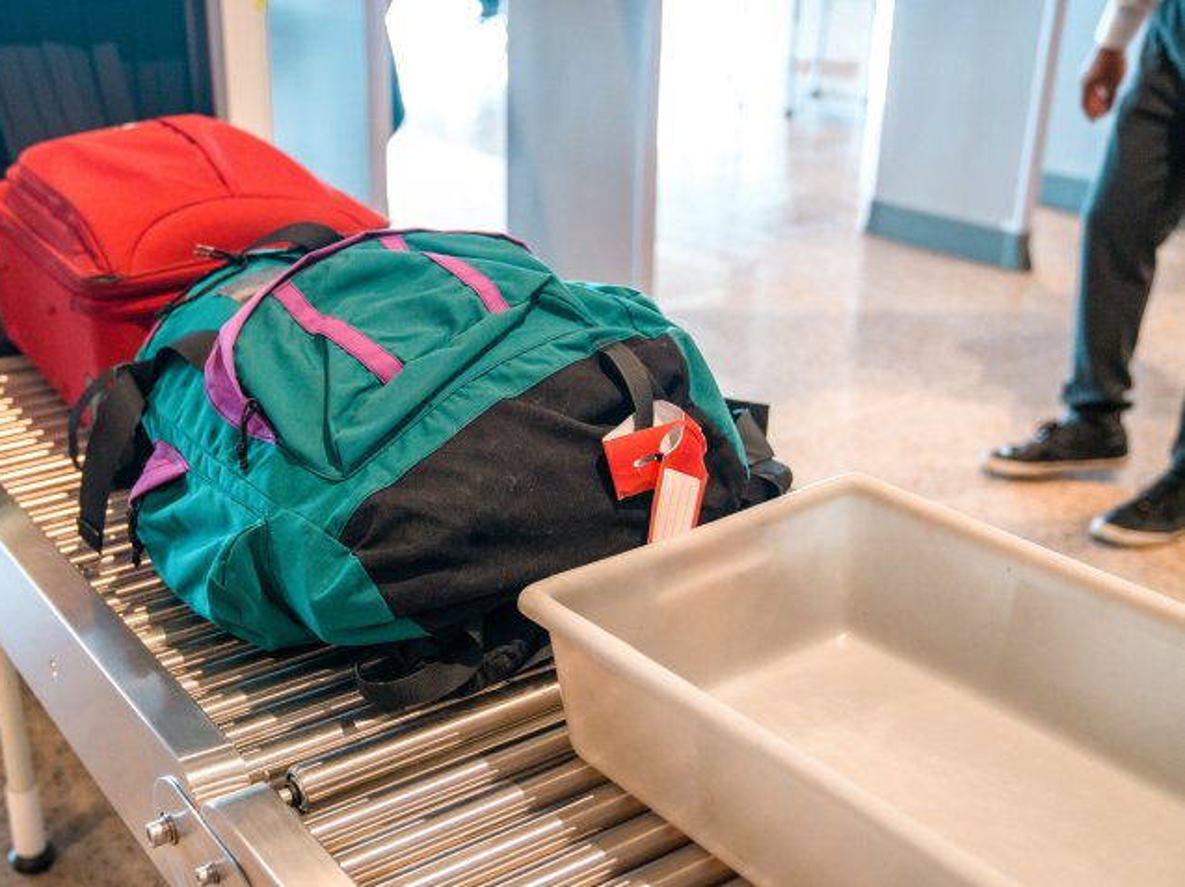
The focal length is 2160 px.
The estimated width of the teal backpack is 0.4 m.
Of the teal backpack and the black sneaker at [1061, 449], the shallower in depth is the teal backpack.
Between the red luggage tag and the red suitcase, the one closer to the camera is the red luggage tag.
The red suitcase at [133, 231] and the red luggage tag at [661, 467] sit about 0.7 m from each other.
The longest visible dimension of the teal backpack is 0.5 m.
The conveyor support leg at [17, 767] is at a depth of 2.3 m.
